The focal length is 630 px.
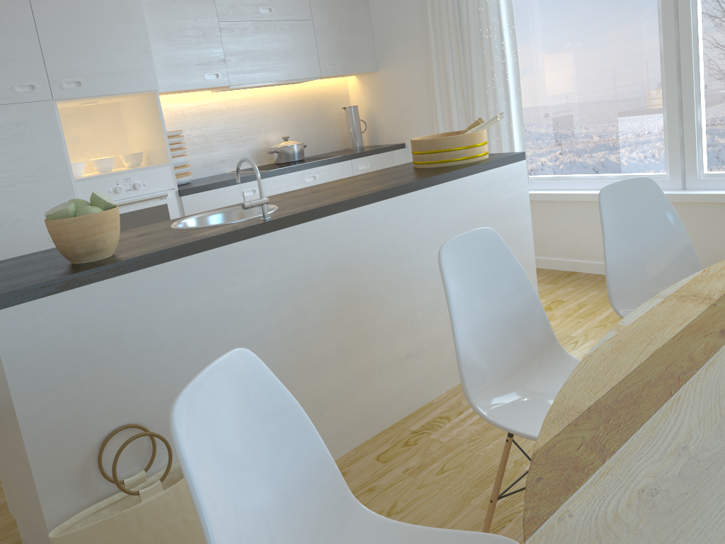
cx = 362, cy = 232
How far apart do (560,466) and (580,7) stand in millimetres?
3588

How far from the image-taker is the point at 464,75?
4.41m

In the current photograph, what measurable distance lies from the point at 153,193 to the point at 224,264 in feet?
6.30

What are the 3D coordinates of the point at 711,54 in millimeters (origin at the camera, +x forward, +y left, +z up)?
(3406, -1896, 965)

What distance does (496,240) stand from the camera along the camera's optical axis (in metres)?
1.80

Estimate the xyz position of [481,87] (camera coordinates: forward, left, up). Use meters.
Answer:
(4.31, -0.82, 1.00)

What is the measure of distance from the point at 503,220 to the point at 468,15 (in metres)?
1.89

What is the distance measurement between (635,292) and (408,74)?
3.15m

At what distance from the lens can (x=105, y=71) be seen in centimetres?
348

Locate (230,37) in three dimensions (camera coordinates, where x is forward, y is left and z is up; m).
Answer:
(4.21, 0.89, 1.31)

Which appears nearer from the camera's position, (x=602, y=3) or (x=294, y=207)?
(x=294, y=207)

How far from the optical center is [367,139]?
5.41 meters

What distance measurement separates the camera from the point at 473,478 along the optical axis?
213 centimetres

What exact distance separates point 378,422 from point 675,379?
1559 mm

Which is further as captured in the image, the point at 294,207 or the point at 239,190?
the point at 239,190

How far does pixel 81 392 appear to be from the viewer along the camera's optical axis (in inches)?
67.9

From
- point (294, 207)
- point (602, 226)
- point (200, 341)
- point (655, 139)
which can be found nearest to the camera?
point (200, 341)

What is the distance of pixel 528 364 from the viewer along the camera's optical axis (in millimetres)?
1777

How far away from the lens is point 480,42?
4.26m

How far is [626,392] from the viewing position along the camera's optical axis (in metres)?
1.09

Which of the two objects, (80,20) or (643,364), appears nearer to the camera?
(643,364)

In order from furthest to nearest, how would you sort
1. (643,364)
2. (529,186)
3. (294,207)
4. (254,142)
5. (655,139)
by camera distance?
(254,142), (529,186), (655,139), (294,207), (643,364)

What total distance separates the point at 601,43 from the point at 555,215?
113 cm
